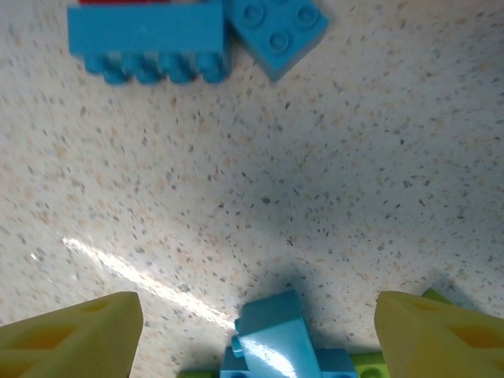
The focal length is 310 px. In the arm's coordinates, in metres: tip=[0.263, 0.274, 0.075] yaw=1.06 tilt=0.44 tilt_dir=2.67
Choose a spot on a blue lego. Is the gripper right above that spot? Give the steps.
Blue lego: pixel (150, 42)
Spot straight below the gripper: (259, 257)
Gap right in the image ~ -0.043 m
Gap up in the image ~ 0.094 m
Image right, in the arm's axes = (cos(yaw), sin(yaw)) = (cos(1.06), sin(1.06)) = (0.489, 0.872)
Image up, in the arm's axes = (-sin(yaw), cos(yaw)) = (-0.872, 0.489)
Move = gap right * image right + gap up * image up = -0.043 * (0.489, 0.872) + 0.094 * (-0.872, 0.489) = (-0.103, 0.008) m
Goal = tip + move = (0.263, 0.274) + (-0.103, 0.008) = (0.160, 0.282) m
Distance to move = sqrt((-0.103)**2 + 0.008**2) = 0.103 m
Lined up (within 0.02 m)? 0.103 >= 0.02, so no
